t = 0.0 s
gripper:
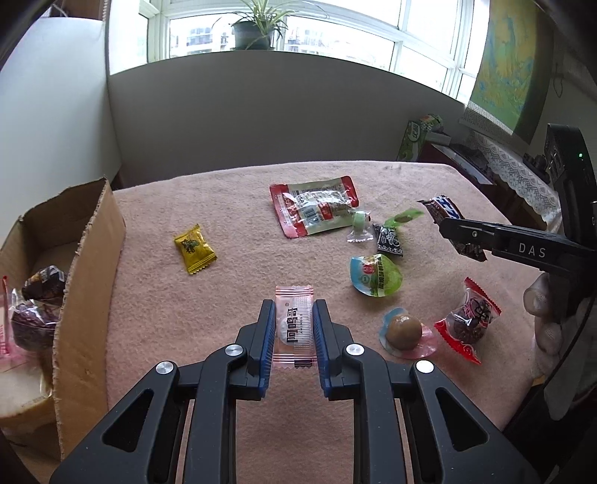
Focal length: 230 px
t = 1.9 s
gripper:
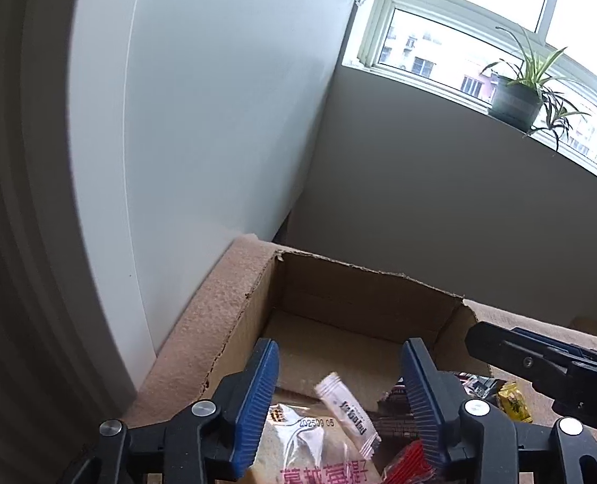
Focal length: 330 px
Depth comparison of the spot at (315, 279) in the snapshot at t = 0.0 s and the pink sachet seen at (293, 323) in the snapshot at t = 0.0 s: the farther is the spot at (315, 279) in the snapshot at t = 0.0 s.
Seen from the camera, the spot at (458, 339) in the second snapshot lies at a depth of 9 inches.
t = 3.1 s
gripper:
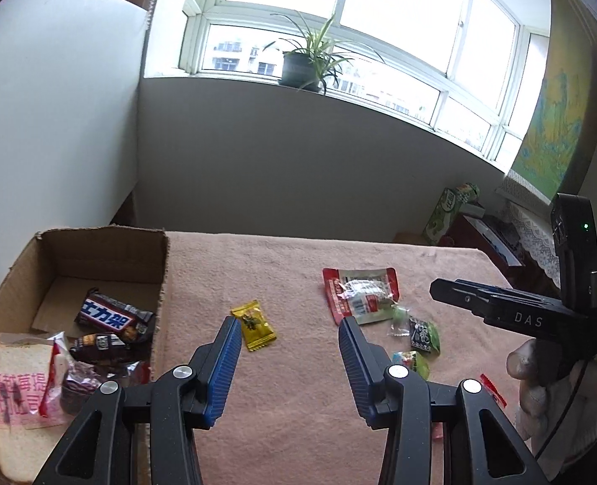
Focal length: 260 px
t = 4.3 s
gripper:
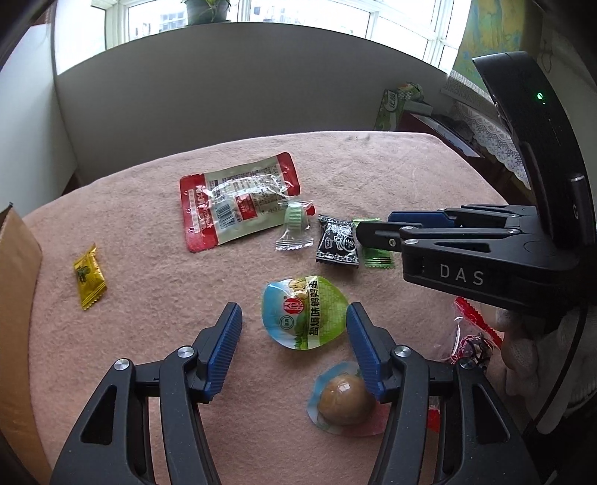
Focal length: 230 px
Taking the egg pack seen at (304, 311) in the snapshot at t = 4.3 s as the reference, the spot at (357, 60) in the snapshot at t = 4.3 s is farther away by 18 inches.
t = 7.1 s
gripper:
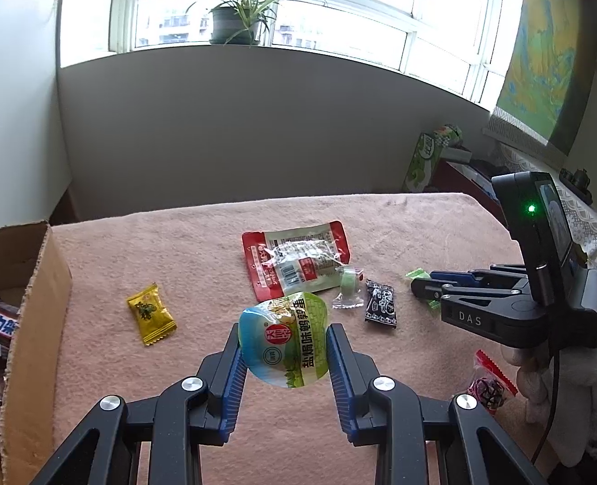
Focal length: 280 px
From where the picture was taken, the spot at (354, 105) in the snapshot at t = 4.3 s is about 28 inches away.
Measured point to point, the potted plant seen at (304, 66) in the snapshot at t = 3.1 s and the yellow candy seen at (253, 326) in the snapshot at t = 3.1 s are 29 inches apart.
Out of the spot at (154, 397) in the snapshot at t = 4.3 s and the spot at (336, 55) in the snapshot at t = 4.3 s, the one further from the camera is the spot at (336, 55) in the snapshot at t = 4.3 s.
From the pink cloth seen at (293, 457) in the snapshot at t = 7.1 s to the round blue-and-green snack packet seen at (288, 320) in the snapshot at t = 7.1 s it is 4 inches.
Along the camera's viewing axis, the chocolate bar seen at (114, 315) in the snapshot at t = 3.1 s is 7 inches out.
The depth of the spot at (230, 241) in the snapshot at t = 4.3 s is 6 inches.
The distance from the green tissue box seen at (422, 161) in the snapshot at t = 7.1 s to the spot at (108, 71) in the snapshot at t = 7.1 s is 40 inches.
